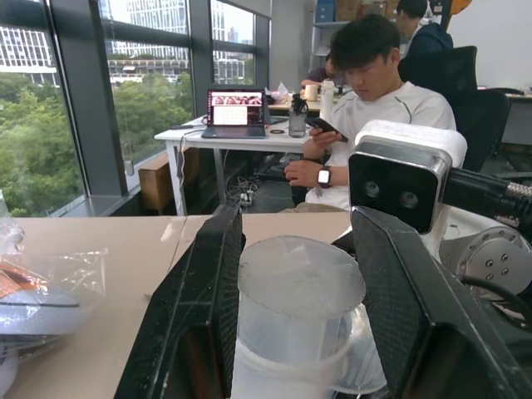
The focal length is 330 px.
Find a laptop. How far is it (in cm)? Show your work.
Pixel: (235, 111)
Edges: (208, 113), (264, 113)
Span in pixels = 264 - 208 = 56 px
Physical span ~ 26.0 cm
Depth = focal length * physical span / span in pixels = 330 * 26.0 / 56 = 153.2 cm
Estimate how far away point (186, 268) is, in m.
0.070
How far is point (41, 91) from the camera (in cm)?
109.3
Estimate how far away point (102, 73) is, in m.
1.190
